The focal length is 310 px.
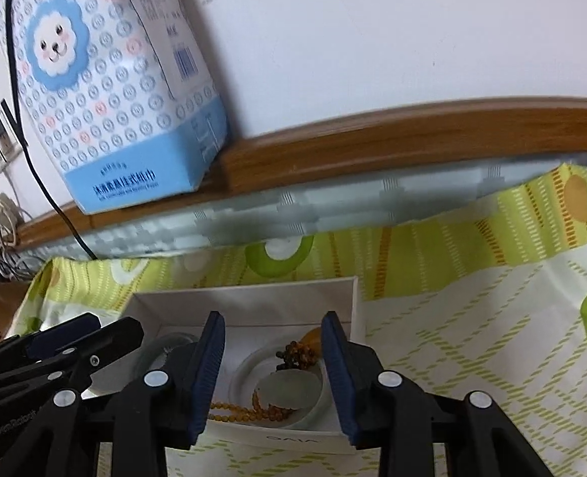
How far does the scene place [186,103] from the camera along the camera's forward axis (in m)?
0.197

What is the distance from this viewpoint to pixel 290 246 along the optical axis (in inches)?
10.61

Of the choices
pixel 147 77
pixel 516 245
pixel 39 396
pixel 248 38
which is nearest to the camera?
pixel 39 396

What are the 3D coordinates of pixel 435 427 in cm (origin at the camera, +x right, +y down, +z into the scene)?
(3.7, 4.7, 6.1)

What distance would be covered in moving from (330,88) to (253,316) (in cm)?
18.7

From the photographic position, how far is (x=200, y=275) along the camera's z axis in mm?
288

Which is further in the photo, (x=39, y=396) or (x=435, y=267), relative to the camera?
(x=435, y=267)

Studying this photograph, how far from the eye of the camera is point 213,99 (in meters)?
0.234

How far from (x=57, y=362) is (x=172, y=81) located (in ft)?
0.597

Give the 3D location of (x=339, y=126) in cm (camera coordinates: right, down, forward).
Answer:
(3.5, -8.4, 22.0)

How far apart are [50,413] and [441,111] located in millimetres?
257

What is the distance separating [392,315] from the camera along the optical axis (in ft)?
0.655

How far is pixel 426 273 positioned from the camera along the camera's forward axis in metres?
0.213

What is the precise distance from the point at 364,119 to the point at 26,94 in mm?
287

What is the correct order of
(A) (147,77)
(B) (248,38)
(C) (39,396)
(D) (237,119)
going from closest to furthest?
(C) (39,396)
(A) (147,77)
(B) (248,38)
(D) (237,119)

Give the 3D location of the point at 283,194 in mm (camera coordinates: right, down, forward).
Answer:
(-9, -42, 295)

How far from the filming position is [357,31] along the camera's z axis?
194 millimetres

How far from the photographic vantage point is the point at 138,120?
18.4cm

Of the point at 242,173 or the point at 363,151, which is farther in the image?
the point at 242,173

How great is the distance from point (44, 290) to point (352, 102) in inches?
18.21

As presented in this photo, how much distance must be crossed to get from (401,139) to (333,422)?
0.192 meters

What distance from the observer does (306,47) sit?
20.9cm

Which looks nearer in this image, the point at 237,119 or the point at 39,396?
the point at 39,396
